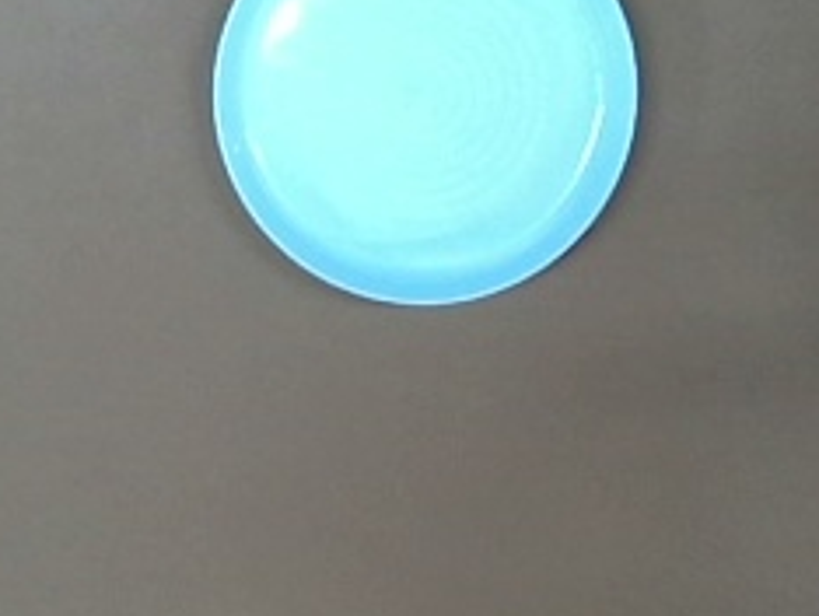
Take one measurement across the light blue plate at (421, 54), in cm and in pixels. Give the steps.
Real size ≈ 18.6 cm
Edges: (215, 92), (635, 92)
Size in the image = 635 − 215 = 420 px
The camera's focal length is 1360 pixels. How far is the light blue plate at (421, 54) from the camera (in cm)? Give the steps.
Distance from the camera = focal length × real size ÷ size in the image = 1360 × 18.6 ÷ 420 = 60.2 cm
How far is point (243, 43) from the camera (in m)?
0.606
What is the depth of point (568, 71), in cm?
60.0
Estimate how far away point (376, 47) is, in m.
0.605
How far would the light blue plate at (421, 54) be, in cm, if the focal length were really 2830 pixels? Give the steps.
Distance from the camera = focal length × real size ÷ size in the image = 2830 × 18.6 ÷ 420 = 125.3 cm
